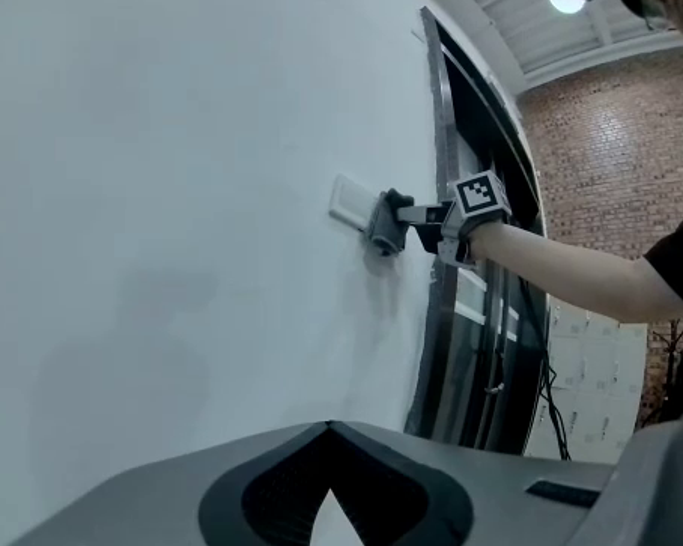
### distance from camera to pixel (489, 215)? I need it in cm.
I'd estimate 30.5 cm.

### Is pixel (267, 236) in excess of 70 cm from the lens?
nope

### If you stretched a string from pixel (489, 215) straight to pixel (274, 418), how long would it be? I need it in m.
My estimate is 0.433 m.

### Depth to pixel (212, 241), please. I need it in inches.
Looks like 10.5 in.

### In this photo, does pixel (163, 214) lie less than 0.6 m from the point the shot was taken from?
yep

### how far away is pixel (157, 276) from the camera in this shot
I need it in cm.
22.4 cm or so.

